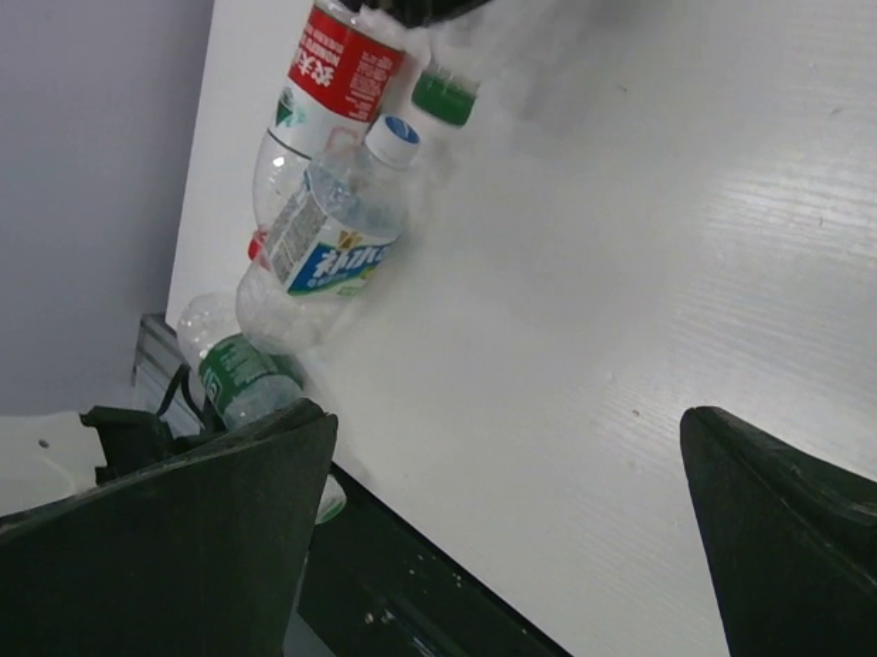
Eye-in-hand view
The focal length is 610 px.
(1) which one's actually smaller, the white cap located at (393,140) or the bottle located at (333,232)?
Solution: The white cap.
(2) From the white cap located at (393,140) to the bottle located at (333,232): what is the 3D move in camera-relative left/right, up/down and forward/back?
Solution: Left 4.0 cm, down 5.3 cm, forward 1.5 cm.
